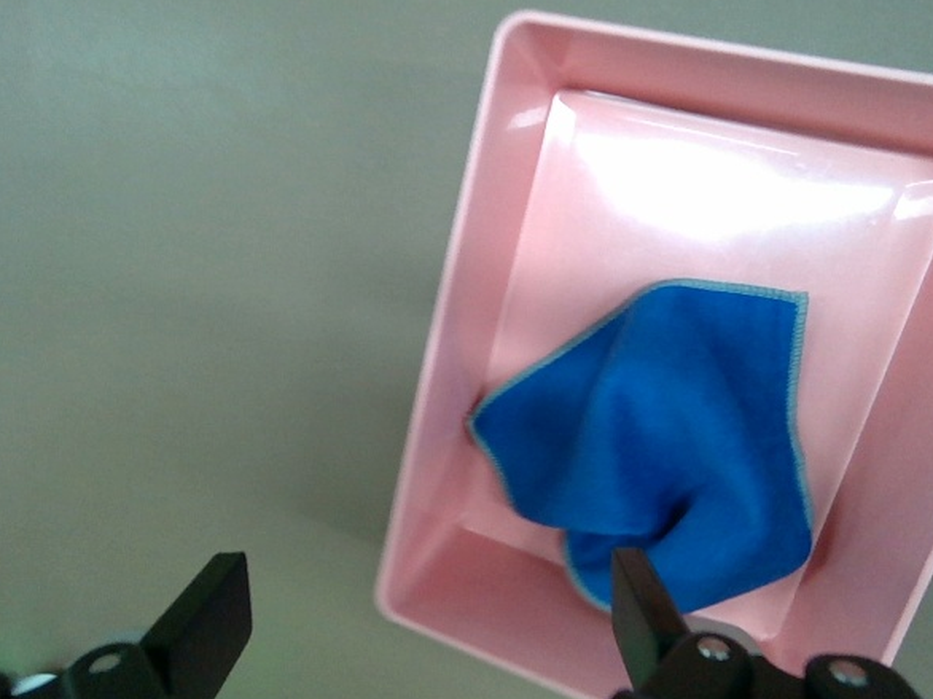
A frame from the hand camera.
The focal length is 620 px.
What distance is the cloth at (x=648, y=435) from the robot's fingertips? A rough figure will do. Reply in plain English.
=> Close to 0.22m.
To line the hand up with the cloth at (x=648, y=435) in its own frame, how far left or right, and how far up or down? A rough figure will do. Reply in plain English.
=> It's 0.11m to the right and 0.02m down in the gripper's frame.
